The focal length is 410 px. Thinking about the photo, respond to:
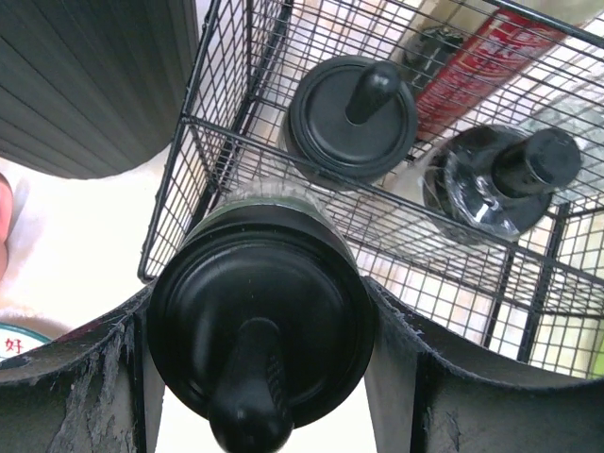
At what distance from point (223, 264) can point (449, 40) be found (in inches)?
6.49

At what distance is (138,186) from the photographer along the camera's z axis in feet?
1.045

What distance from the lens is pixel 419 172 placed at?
0.221 m

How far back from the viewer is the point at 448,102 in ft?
0.753

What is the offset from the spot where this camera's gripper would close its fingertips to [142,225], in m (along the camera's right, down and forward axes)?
(-0.114, -0.023, 0.166)

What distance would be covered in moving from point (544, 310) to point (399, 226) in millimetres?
148

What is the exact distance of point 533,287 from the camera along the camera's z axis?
341 mm

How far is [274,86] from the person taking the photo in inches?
13.29

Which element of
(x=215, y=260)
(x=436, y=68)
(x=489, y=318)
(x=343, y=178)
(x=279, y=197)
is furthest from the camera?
(x=489, y=318)

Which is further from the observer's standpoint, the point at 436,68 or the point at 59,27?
the point at 436,68

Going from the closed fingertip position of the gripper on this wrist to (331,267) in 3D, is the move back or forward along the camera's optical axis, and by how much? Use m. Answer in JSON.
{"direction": "back", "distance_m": 0.042}

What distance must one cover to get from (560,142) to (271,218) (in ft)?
0.419

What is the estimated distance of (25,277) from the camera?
0.297 metres

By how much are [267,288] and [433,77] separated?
0.167m

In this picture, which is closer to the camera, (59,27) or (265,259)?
(265,259)

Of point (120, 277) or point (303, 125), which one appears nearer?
point (303, 125)

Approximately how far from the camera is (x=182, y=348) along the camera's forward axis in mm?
106

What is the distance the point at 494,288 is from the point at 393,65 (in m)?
0.245

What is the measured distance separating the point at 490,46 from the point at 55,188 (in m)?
0.309

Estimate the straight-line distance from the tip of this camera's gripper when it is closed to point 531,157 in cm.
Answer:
11.4

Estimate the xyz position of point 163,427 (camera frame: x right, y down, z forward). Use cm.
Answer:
(-10.2, 14.8, 29.4)

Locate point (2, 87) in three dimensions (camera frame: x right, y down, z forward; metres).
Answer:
(-0.121, -0.056, 0.156)

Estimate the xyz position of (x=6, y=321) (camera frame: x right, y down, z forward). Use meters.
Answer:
(-0.222, 0.071, 0.290)

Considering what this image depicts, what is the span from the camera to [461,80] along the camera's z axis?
0.683 feet

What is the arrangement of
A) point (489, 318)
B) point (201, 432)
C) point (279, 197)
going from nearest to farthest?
point (279, 197) → point (201, 432) → point (489, 318)

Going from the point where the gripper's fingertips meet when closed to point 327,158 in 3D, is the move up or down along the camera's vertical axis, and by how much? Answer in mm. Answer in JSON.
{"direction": "up", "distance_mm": 53}

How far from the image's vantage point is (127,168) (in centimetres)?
31.2
